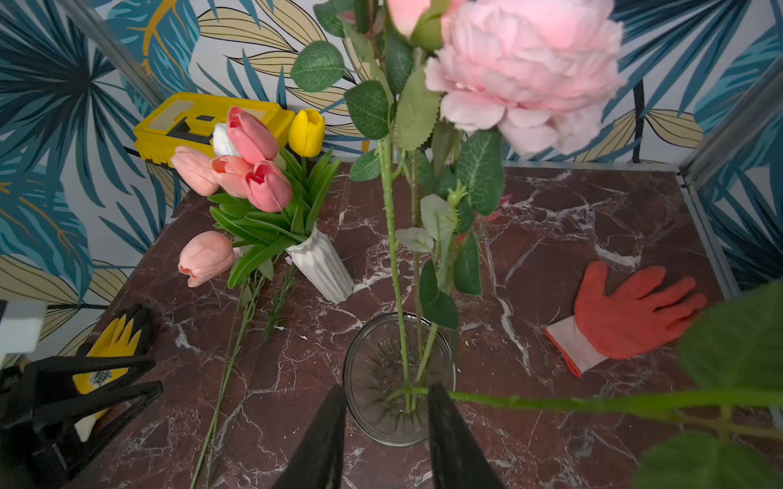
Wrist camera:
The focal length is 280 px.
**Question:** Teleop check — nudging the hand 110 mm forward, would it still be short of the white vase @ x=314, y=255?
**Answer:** Yes

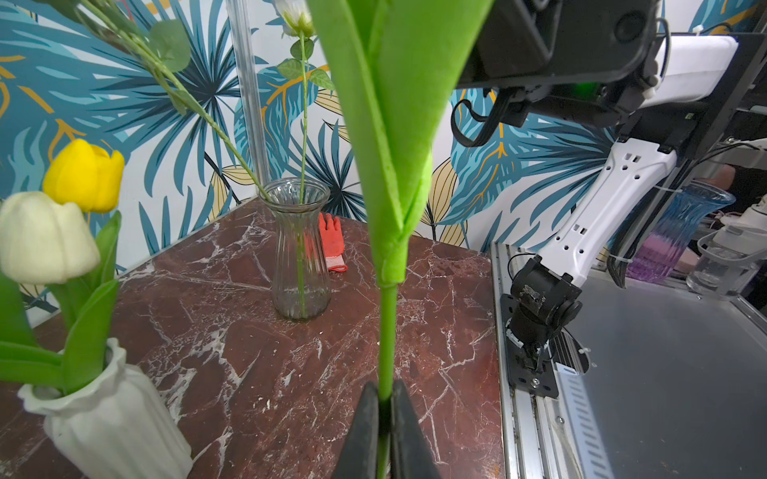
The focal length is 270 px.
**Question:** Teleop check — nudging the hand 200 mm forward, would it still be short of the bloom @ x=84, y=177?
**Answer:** No

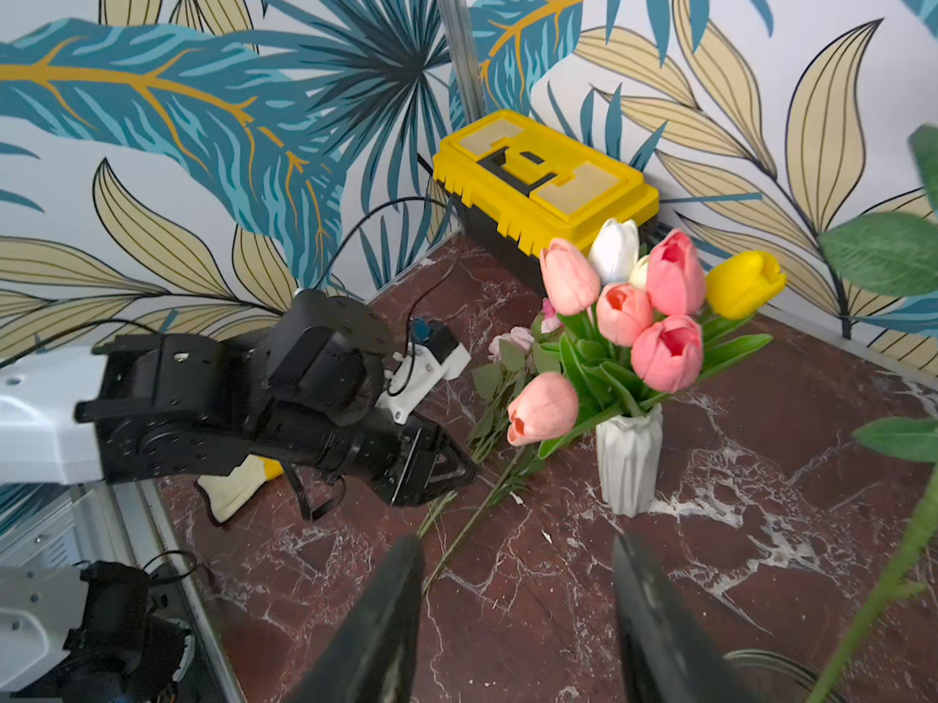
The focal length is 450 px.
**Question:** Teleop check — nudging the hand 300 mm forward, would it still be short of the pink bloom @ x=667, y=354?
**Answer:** No

